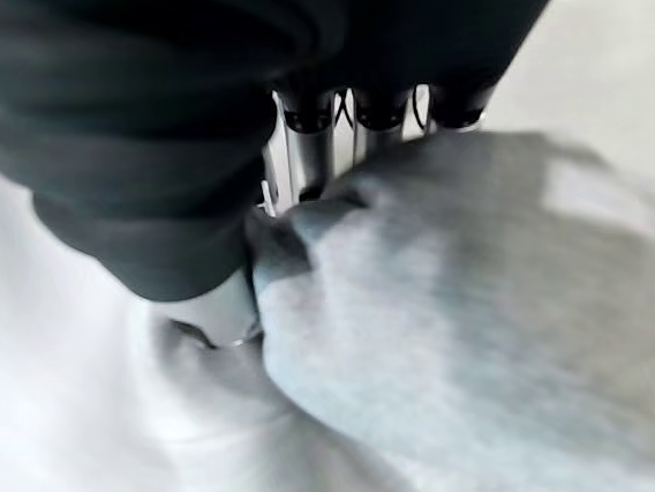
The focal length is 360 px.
[request] Tell me how far into the scene the spot at pixel column 95, row 103 sits, measured from the camera. Tell me briefly.
[reply] 52 mm or so.
[request] Estimate how far from the lens the spot at pixel column 445, row 200 is. Tell me briefly.
[reply] 111 mm or so.
[request] Tell me the distance between the camera and the spot at pixel column 367, row 375. Tell me briefly.
[reply] Roughly 93 mm from the viewpoint.
[request] Find the depth of the spot at pixel column 328, row 194. Tell me briefly.
[reply] The depth is 113 mm.
[request] is the spot at pixel column 546, row 168 further away than 79 mm from cam
[reply] Yes.
[request] What distance is there between the spot at pixel column 367, row 375 and the spot at pixel column 328, row 194? Tell me briefly.
[reply] 54 mm
[request] How far off is the spot at pixel column 180, row 295 from whoever took this picture? Tell me briefly.
[reply] The depth is 93 mm.
